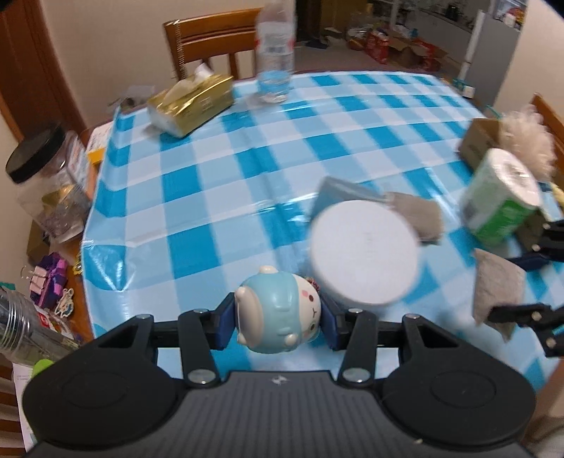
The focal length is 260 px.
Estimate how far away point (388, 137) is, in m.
0.397
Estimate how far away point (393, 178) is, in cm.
34.4
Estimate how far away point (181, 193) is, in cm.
32.6
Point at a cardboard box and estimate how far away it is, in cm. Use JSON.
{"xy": [481, 144], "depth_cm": 32.1}
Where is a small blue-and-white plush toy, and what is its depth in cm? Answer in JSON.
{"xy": [278, 313], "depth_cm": 12.2}
